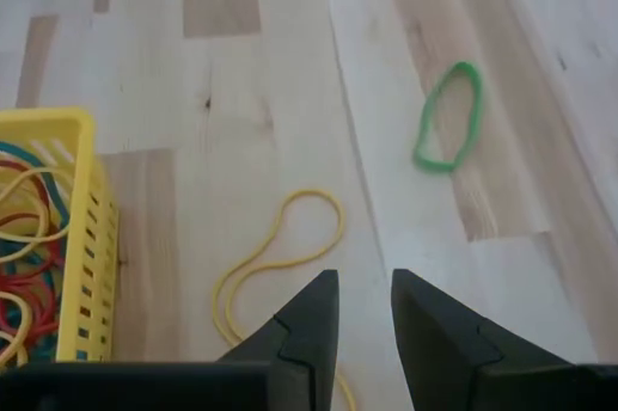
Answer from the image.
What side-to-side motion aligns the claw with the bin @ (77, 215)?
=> Left 9.1 cm.
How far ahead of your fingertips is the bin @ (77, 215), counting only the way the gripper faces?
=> About 2.0 cm.
